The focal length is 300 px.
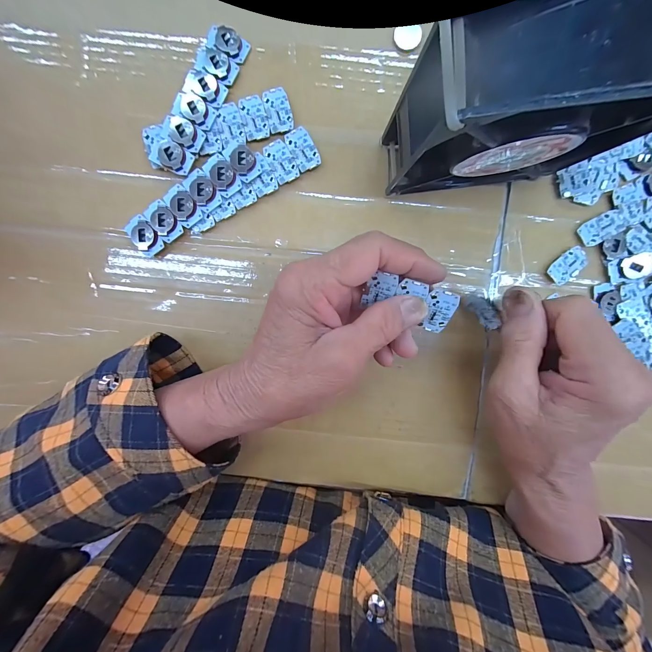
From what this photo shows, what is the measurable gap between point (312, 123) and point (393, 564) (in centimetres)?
30.4

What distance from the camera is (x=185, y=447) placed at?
17.0cm

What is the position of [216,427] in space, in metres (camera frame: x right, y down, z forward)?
(-0.062, 0.057, 0.168)

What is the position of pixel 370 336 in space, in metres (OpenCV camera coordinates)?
(0.023, 0.006, 0.156)

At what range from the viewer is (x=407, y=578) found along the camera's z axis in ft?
0.607

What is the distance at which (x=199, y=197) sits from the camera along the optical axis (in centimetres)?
21.4

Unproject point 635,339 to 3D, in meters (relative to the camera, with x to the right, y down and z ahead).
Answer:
(0.233, 0.010, 0.224)

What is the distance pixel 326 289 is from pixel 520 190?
7.26 inches

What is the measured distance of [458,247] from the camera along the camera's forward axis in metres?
0.228

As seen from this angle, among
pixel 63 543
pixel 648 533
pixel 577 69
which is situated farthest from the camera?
pixel 648 533

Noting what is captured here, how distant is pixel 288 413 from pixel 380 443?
0.385ft

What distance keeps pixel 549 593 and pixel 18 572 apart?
0.316m

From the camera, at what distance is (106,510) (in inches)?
6.89

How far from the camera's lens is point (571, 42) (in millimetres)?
106

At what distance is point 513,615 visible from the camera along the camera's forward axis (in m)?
0.183

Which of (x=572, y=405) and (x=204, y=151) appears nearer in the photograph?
(x=572, y=405)

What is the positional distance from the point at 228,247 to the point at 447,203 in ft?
0.561

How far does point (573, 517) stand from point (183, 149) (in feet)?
1.191

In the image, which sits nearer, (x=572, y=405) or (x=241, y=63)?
(x=572, y=405)

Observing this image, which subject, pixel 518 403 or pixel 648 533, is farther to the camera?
pixel 648 533

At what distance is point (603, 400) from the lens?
5.76 inches

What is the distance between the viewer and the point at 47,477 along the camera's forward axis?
17.2cm

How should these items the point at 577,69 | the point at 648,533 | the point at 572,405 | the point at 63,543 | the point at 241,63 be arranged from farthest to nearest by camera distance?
the point at 648,533 > the point at 241,63 > the point at 63,543 > the point at 572,405 > the point at 577,69
